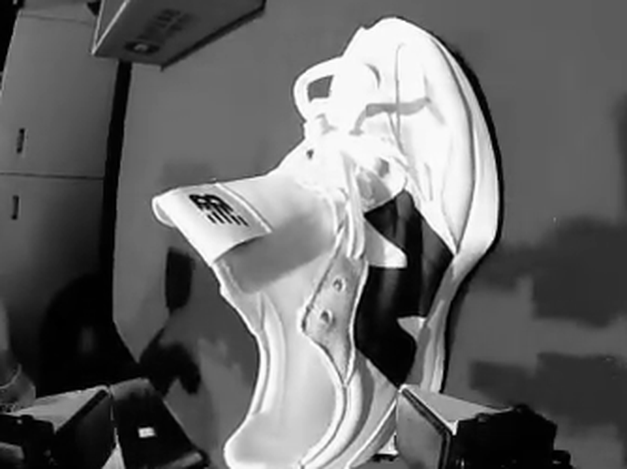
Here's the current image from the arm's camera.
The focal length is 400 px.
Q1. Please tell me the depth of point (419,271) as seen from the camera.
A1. The depth is 20.3 cm.

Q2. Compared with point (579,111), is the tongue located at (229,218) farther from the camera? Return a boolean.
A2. False

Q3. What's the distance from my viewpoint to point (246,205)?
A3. Around 16.0 cm.

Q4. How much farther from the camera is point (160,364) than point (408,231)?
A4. Just about 46.1 cm.

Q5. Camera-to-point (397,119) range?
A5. The camera is 20.1 cm from point (397,119).

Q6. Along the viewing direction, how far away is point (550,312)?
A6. It's roughly 19.0 cm from the lens.

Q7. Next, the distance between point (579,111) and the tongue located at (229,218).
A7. Roughly 19.2 cm.

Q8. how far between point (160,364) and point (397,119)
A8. The distance is about 63.6 cm.

